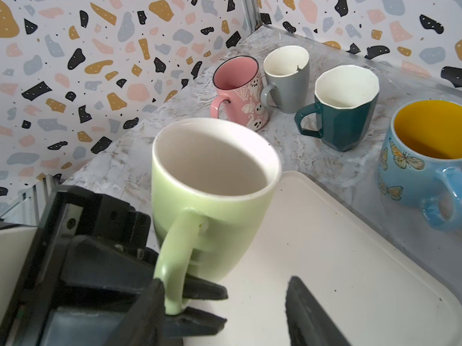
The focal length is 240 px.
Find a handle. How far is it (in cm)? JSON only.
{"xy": [189, 224], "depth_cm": 11.4}
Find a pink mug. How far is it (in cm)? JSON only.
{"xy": [236, 92], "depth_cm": 40.1}
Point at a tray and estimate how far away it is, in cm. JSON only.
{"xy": [395, 312], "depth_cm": 27.3}
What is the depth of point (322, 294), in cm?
30.4
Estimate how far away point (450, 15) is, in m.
0.375
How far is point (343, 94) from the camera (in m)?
0.379
